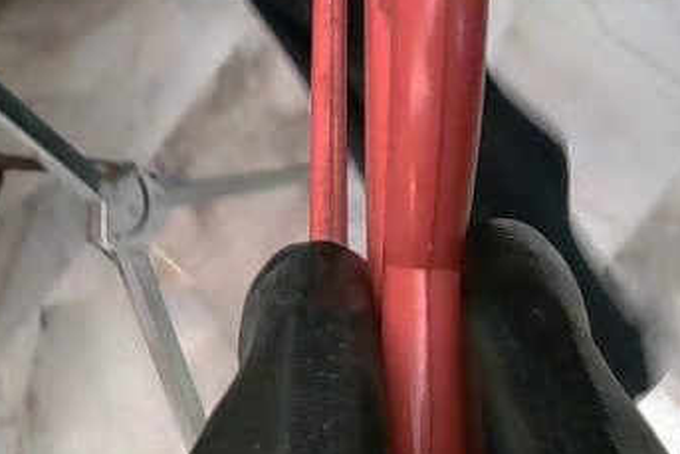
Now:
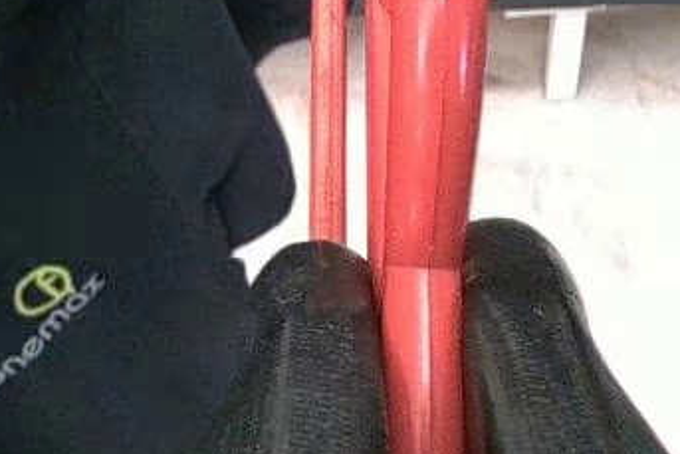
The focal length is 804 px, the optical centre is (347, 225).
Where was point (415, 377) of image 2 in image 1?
moved
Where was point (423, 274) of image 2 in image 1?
moved
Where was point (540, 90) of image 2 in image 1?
out of view
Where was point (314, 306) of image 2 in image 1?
on the gripper
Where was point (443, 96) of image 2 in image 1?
moved
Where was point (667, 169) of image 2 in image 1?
out of view
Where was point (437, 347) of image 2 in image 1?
moved
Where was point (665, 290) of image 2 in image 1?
out of view
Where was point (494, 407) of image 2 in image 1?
on the gripper
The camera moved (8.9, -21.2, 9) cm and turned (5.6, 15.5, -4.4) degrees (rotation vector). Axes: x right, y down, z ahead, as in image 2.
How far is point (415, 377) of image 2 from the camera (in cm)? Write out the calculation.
Same point in image 1: it moved, so can't triangulate
Estimated depth ~ 7.3 cm
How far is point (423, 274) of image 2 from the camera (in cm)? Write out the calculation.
Same point in image 1: it moved, so can't triangulate
Estimated depth ~ 7.5 cm
